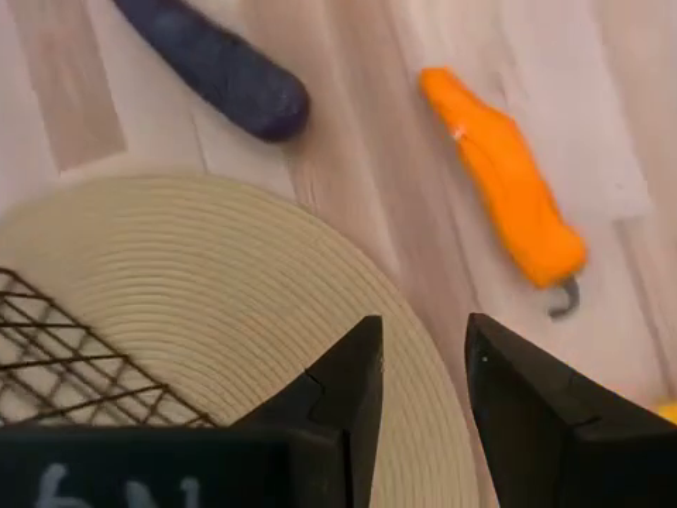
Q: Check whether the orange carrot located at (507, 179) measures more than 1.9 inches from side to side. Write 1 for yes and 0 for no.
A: 0
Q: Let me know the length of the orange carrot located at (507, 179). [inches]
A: 4.8 inches.
